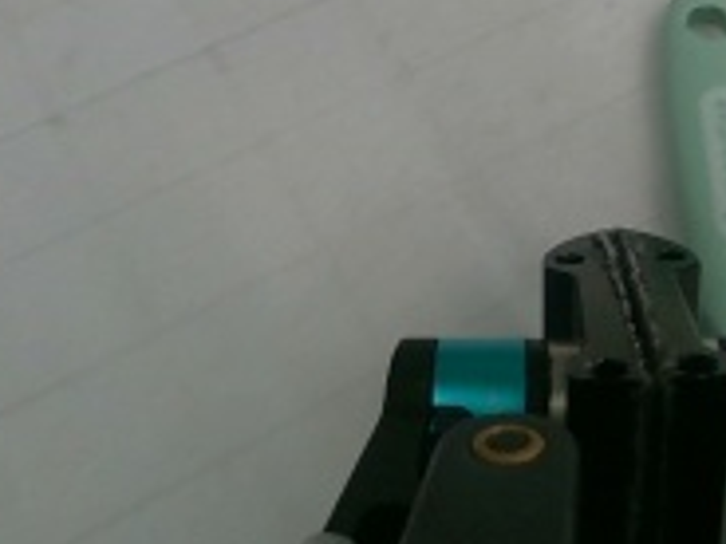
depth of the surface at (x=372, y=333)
From the viewpoint of this photo, the surface at (x=372, y=333) is 0.115 m away.
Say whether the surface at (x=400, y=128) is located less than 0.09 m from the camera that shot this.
No.
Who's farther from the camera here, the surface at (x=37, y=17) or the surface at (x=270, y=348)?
Of the surface at (x=37, y=17) and the surface at (x=270, y=348), the more remote from the camera is the surface at (x=37, y=17).
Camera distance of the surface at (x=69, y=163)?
The surface at (x=69, y=163) appears at a camera distance of 0.132 m.
